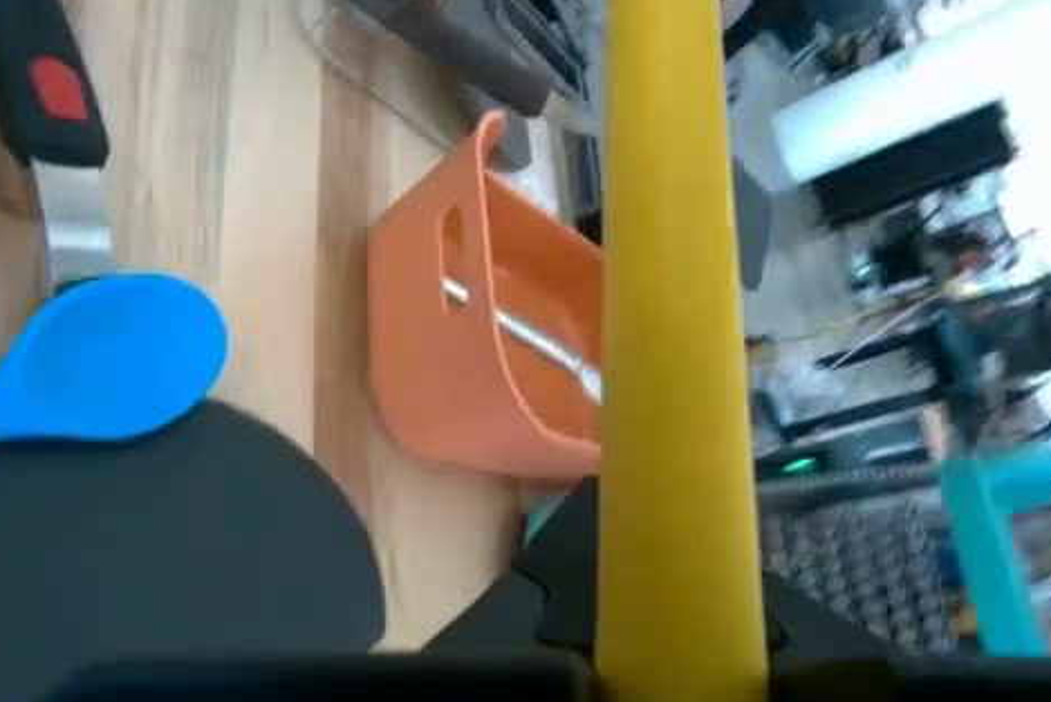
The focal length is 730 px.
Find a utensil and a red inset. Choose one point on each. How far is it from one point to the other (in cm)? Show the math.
Utensil: at (534, 337), depth ≈ 36.0 cm
Red inset: at (57, 79), depth ≈ 20.5 cm
Gap in the image plane ≈ 14.8 cm
Depth gap = 36.0 - 20.5 = 15.5 cm
Distance = √(gap in the image plane² + depth gap²) = √(14.8² + 15.5²) = 21.4 cm
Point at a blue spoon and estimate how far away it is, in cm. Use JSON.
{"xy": [110, 366], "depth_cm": 19.8}
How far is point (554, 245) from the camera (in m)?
0.396
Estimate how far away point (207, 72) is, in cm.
28.6
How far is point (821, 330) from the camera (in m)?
4.029
